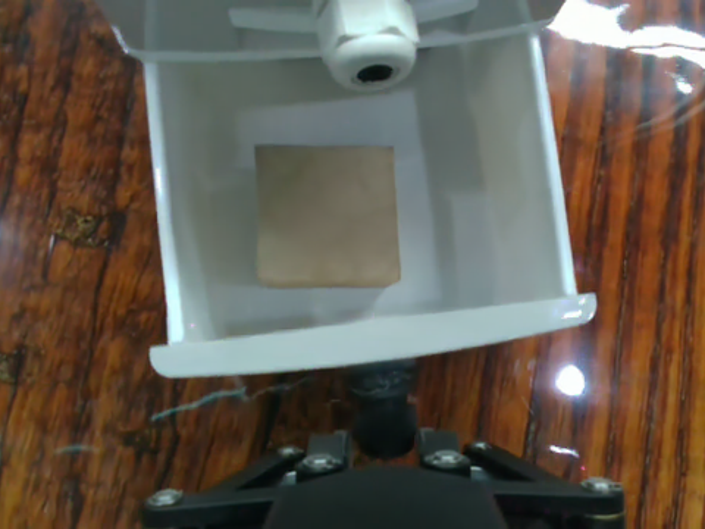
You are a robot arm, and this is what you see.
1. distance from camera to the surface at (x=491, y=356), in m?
About 0.341 m.
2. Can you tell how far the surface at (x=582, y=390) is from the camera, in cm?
About 34.0 cm from the camera.
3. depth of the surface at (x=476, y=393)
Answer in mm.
I'd estimate 338 mm.
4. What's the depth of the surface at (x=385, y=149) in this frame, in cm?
Maybe 27.6 cm.
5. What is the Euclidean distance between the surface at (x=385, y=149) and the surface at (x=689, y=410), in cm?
Around 21.6 cm.
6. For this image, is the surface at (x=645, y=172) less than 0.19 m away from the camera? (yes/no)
no
